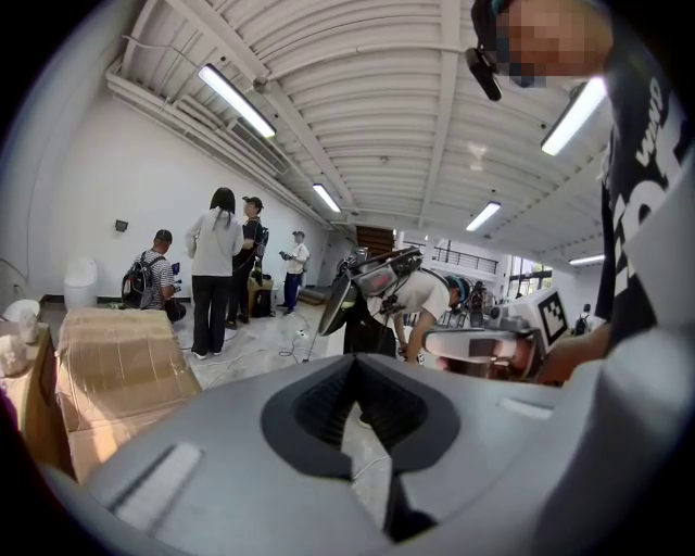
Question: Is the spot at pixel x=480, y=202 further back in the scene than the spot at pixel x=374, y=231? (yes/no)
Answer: No.

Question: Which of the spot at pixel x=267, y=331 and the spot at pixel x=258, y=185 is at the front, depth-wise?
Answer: spot at pixel x=267, y=331

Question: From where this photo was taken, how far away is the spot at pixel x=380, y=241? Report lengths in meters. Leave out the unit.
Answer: 4.68

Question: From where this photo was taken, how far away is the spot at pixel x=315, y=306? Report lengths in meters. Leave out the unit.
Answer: 4.14

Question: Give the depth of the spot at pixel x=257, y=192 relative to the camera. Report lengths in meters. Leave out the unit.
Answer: 2.75

